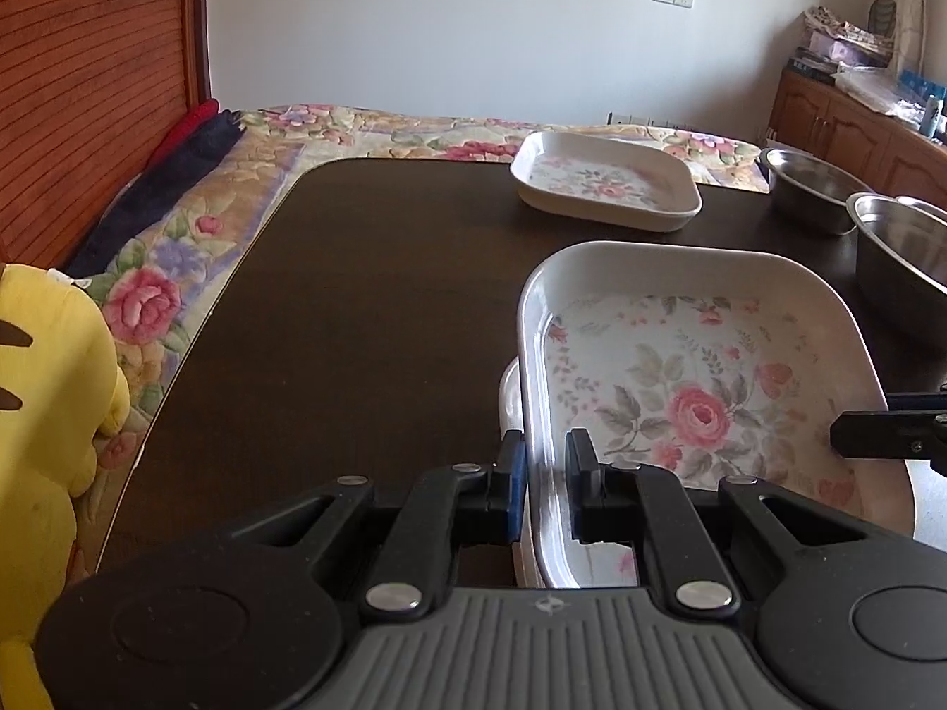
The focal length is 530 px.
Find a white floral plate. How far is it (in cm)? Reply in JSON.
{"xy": [588, 177], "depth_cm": 43.6}
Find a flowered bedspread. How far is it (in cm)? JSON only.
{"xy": [157, 295], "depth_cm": 54.5}
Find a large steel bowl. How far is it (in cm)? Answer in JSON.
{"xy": [921, 247], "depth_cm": 37.8}
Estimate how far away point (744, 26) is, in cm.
185.3
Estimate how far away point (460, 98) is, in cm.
193.7
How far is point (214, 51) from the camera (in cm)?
159.0
